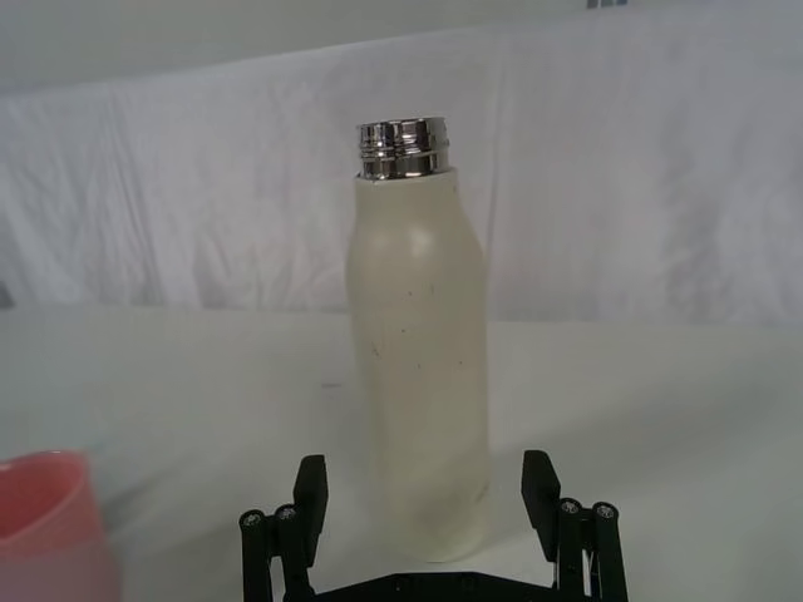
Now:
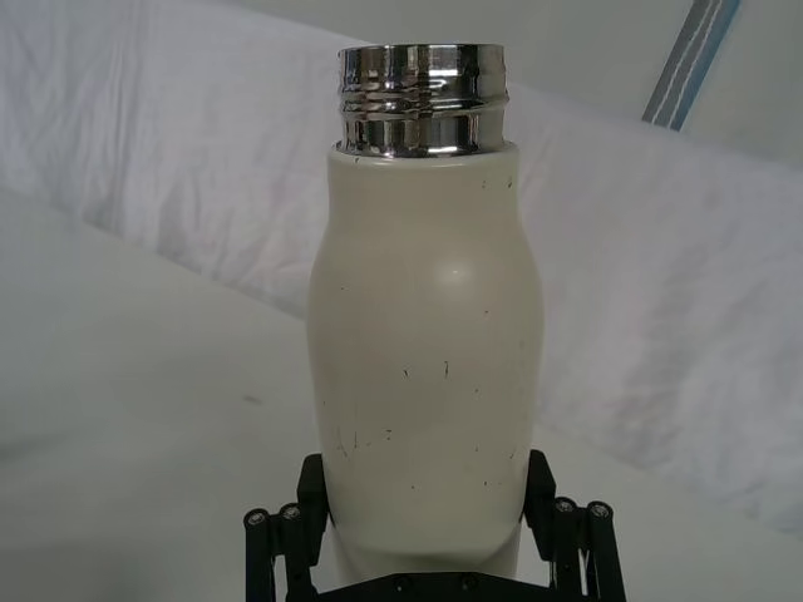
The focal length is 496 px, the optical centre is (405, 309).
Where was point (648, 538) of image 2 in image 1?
[731, 379]
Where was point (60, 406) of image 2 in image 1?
[178, 442]
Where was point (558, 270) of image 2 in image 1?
[560, 179]
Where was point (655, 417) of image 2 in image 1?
[702, 278]
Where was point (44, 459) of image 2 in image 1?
[183, 480]
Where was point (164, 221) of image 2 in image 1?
[200, 279]
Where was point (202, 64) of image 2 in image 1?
[182, 129]
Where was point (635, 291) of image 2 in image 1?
[637, 169]
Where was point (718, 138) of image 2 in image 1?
[666, 3]
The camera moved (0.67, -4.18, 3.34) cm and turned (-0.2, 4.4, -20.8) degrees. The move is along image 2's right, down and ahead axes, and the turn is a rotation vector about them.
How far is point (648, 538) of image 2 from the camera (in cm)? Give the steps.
Same point in image 1: (731, 379)
Lens distortion: small
With the camera's turn undone = (731, 379) rotated by (0.2, -4.4, 20.8) degrees = (637, 474)
Disparity in y = 474 - 538 = -64 px
Pixels from centre = 474 - 309 = 165 px
Depth = (focal length × move down - pixels from centre × move ahead) / disparity = (496 × (-4.18) - 165 × 3.34) / (-64) = (-2073.28 - 551.1) / (-64) = -2624.38 / (-64) = 41.0 cm
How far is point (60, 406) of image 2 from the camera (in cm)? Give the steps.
Same point in image 1: (178, 442)
Lens distortion: small
With the camera's turn undone = (178, 442) rotated by (0.2, -4.4, 20.8) degrees = (97, 346)
Disparity in y = 346 - 406 = -60 px
Pixels from centre = 346 - 309 = 37 px
Depth = (focal length × move down - pixels from centre × move ahead) / disparity = (496 × (-4.18) - 37 × 3.34) / (-60) = (-2073.28 - 123.58) / (-60) = -2196.86 / (-60) = 36.6 cm
